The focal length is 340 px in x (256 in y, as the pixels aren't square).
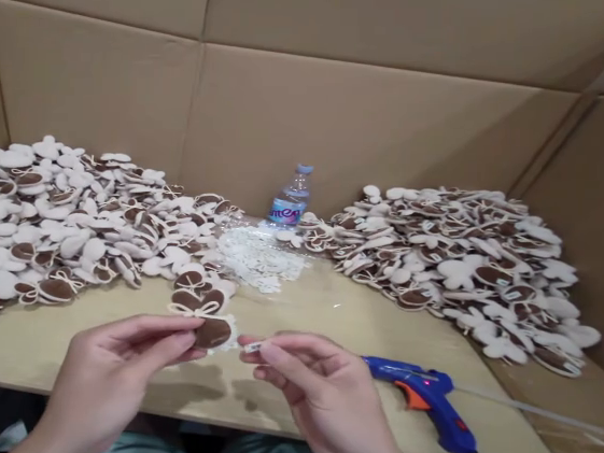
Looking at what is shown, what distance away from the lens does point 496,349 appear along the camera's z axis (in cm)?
54.5

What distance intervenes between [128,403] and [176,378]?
164mm

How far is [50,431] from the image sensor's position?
0.155 m

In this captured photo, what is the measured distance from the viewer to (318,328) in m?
0.493

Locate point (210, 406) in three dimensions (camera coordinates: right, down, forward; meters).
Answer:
(-0.089, 0.237, 0.312)

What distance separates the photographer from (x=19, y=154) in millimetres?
508

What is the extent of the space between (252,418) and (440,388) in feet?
0.727

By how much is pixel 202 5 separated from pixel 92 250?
611 millimetres

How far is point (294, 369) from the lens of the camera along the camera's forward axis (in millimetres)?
249

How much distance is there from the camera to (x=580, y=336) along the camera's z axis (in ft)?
2.029

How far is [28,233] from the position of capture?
0.432m

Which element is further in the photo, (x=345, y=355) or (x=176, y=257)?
(x=176, y=257)

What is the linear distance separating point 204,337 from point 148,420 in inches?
14.82

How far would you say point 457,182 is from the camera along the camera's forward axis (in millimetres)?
872

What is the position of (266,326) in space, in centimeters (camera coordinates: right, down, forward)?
(-5.0, 18.2, 45.8)

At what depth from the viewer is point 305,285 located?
0.583 metres

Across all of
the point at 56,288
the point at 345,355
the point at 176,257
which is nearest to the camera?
the point at 345,355

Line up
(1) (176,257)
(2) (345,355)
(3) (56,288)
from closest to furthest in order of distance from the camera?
(2) (345,355) < (3) (56,288) < (1) (176,257)

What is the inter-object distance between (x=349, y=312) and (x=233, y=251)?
231mm

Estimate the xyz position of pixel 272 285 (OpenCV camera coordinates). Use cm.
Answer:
(-5.1, 12.8, 55.3)

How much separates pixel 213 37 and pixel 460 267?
698 mm
